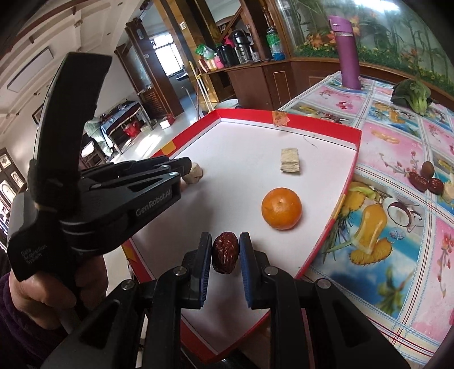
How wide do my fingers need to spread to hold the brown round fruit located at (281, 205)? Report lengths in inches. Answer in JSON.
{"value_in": 1.2}
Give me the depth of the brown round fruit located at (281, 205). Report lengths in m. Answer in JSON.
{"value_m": 0.123}
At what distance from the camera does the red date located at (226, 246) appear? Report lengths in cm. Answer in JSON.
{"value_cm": 11.1}
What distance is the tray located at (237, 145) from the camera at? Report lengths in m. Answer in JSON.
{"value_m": 0.248}
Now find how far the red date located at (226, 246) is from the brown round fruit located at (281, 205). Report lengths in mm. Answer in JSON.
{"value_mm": 50}
